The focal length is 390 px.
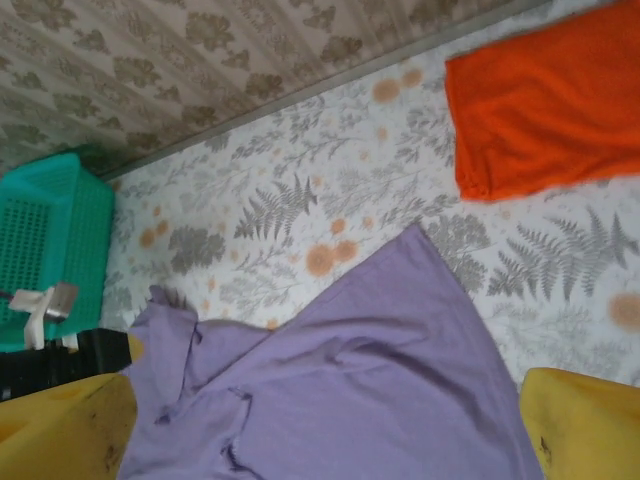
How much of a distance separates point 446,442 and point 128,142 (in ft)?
2.433

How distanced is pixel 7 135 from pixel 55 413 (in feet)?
2.742

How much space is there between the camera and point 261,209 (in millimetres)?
627

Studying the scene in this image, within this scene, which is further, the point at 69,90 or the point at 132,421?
the point at 69,90

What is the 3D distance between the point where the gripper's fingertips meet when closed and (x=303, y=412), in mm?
478

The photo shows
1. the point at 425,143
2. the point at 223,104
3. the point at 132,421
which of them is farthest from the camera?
the point at 223,104

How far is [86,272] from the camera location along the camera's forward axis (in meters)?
0.706

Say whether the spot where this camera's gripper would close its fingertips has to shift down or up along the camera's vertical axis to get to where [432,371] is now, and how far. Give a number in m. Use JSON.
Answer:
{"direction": "down", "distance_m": 0.123}

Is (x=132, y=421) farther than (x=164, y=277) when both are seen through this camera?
No

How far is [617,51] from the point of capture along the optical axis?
17.00 inches

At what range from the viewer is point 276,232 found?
60.6cm

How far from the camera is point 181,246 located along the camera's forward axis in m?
0.687

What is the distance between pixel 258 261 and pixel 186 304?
0.156 metres

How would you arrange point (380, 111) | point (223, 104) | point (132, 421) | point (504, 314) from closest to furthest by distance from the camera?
point (132, 421) → point (504, 314) → point (380, 111) → point (223, 104)

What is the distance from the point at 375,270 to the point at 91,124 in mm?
568

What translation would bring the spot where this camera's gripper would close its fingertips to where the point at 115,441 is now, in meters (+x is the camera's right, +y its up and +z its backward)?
(-0.048, -0.010, 0.007)

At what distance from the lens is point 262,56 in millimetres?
585

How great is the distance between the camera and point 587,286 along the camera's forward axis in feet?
1.370

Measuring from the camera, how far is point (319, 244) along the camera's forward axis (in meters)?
0.569

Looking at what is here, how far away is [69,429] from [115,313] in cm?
74.7

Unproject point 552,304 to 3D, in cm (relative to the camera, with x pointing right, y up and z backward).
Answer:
(25.4, -7.2, -42.8)

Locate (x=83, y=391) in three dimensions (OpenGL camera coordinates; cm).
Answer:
(-5.0, -3.1, -8.0)

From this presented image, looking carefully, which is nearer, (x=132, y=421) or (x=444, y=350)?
(x=132, y=421)

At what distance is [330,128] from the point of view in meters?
0.602

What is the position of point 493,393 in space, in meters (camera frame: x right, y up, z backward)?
(0.192, -0.173, -0.436)

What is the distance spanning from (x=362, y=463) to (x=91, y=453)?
47.6cm

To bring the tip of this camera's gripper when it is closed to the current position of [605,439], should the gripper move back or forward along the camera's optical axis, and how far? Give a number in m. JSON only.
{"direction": "back", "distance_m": 0.025}
